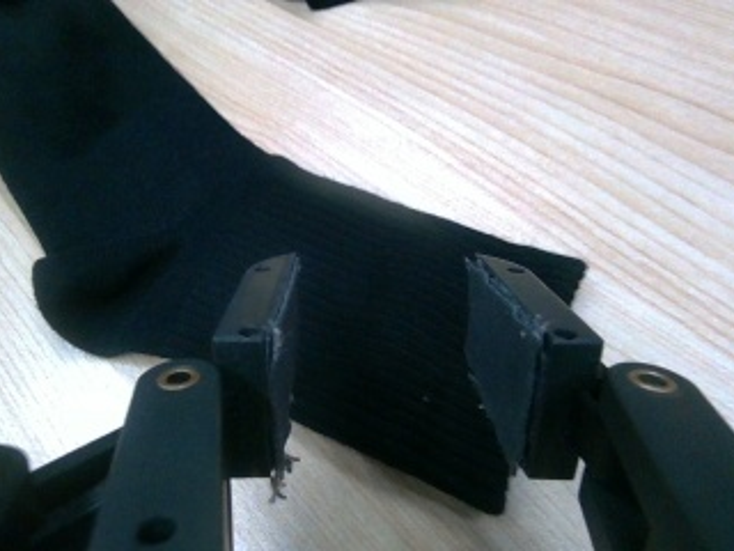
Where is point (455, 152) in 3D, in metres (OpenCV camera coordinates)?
(0.030, -0.043, 0.177)

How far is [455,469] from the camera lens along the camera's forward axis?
102 mm

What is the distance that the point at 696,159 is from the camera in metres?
0.168

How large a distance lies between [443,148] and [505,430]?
118mm

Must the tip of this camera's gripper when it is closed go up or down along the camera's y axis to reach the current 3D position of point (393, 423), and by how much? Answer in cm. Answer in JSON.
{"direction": "down", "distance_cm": 2.3}

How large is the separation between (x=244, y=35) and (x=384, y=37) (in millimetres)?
64

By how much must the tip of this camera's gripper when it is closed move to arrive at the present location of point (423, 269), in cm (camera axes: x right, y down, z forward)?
(1.4, -1.0, 2.2)

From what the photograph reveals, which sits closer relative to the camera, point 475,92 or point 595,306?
point 595,306

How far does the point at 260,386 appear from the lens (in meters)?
0.071

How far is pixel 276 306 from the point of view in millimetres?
80

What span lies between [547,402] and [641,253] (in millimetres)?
97

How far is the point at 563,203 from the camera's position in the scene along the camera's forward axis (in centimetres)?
16.2

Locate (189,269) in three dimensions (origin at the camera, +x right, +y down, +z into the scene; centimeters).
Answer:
(-5.4, -0.2, 14.8)

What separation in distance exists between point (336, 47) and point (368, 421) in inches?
6.63

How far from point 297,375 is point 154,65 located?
16.3 centimetres

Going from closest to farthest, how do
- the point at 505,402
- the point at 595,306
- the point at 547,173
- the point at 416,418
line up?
the point at 505,402, the point at 416,418, the point at 595,306, the point at 547,173

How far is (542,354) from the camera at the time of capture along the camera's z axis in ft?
0.236

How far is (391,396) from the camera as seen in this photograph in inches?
4.31

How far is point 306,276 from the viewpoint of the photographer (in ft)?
0.452

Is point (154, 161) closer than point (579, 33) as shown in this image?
Yes

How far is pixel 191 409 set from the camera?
6.1cm

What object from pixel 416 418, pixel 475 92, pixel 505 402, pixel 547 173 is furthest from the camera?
pixel 475 92

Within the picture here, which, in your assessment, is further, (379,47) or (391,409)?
(379,47)

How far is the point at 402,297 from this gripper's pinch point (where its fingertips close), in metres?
0.018

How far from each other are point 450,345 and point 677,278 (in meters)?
0.075

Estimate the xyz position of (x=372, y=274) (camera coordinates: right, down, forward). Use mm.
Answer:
(1, 0, 135)

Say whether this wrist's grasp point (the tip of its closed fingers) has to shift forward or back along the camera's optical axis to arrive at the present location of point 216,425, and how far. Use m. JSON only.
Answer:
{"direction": "back", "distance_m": 0.054}
